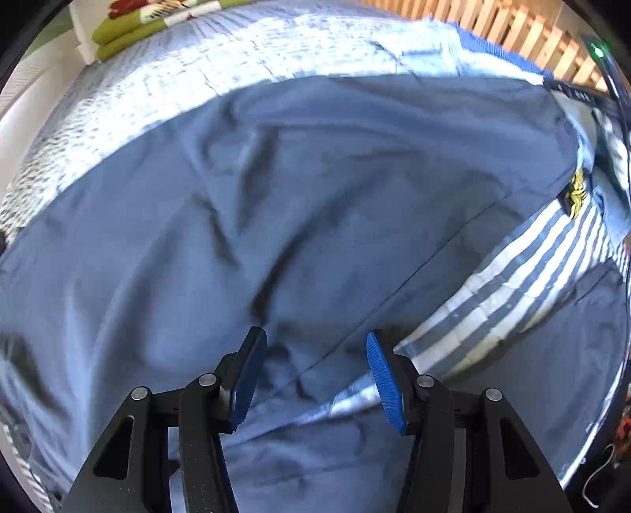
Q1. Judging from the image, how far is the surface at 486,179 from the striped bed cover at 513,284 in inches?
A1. 3.7 in

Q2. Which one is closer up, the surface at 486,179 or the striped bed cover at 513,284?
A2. The striped bed cover at 513,284

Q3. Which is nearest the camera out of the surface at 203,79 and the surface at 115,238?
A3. The surface at 115,238

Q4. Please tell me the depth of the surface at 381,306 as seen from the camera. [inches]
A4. 5.2 in

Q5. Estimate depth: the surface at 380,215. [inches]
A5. 5.9 in

